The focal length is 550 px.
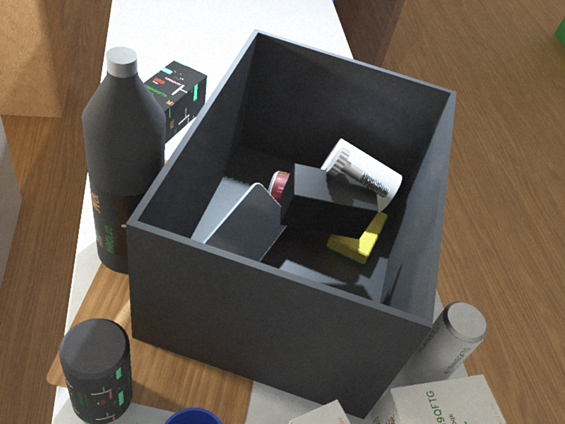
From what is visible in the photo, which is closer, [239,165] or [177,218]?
[177,218]

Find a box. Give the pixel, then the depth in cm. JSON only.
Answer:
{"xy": [327, 203], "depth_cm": 67.9}

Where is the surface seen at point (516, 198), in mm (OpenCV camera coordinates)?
(952, -56, 2242)

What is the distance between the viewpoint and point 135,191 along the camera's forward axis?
626 millimetres

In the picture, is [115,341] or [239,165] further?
[239,165]

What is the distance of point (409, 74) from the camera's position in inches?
107.06

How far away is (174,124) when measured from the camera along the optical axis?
91.6 cm

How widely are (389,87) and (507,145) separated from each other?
6.195 ft

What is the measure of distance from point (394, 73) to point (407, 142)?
0.385ft

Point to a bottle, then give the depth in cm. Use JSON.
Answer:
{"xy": [121, 152], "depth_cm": 57.8}

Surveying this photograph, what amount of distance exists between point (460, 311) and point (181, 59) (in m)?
0.737

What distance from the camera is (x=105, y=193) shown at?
62.9cm

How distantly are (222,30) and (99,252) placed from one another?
641mm

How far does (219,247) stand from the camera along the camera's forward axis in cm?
70.4

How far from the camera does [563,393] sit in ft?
5.502

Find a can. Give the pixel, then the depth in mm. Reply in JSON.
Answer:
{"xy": [447, 343], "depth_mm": 625}

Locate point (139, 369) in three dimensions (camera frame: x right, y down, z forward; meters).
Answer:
(-0.170, 0.188, 0.656)

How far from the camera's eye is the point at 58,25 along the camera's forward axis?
1.971 m

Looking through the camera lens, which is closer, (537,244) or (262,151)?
(262,151)

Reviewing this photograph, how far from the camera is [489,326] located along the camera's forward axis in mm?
1792
